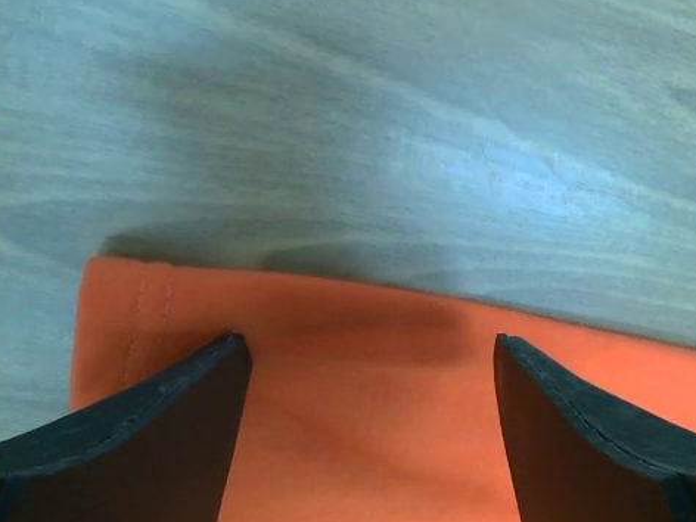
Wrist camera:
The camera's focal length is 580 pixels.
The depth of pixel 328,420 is 163 millimeters.
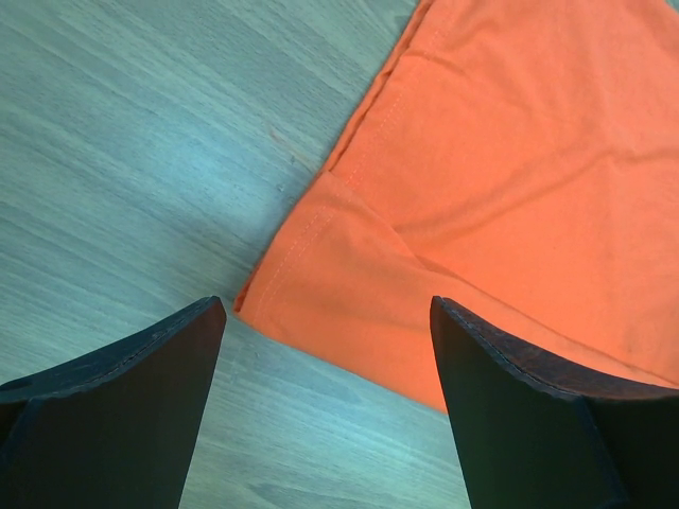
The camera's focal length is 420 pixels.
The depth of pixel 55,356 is 207 millimeters.
